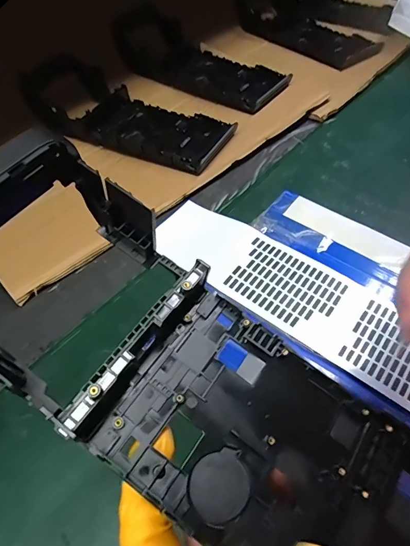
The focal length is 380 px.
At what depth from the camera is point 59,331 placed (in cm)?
26.9

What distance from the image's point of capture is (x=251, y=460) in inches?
5.30

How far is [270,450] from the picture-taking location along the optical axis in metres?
0.14

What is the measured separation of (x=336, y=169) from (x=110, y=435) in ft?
1.05

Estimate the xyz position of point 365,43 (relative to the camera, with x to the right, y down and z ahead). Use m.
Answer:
(0.210, -0.301, 0.481)

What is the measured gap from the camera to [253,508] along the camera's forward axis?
0.13 meters

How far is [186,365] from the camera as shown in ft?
0.48

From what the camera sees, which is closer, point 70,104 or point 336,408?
point 336,408

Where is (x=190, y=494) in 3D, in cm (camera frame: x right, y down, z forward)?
(-0.5, 7.6, 12.9)

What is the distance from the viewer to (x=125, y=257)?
0.993 ft

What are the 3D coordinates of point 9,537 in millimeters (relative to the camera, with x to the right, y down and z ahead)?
(-102, 139, 203)

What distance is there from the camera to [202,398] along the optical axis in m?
0.14

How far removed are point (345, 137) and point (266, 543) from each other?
0.37m

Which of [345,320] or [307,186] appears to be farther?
[307,186]

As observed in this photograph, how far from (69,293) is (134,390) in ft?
0.56

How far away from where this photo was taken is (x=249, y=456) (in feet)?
0.44

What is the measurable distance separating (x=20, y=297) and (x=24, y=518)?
0.14m

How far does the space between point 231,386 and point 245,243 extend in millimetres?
165

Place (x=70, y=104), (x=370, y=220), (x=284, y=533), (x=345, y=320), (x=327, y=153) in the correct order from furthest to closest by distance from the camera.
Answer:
(x=70, y=104) → (x=327, y=153) → (x=370, y=220) → (x=345, y=320) → (x=284, y=533)

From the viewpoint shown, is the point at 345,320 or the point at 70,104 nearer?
the point at 345,320

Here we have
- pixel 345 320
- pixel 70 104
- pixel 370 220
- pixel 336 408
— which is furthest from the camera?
pixel 70 104

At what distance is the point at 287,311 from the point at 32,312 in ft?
0.60

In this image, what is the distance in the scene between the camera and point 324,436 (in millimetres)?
141
